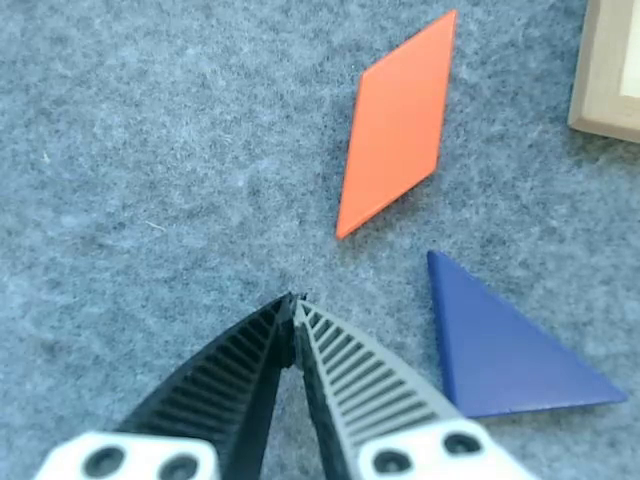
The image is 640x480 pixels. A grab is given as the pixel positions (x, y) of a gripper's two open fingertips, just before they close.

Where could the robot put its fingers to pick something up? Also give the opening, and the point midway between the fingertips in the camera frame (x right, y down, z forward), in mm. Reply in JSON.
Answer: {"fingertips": [[433, 437], [547, 287]], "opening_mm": 53, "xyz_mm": [48, 34, 127]}

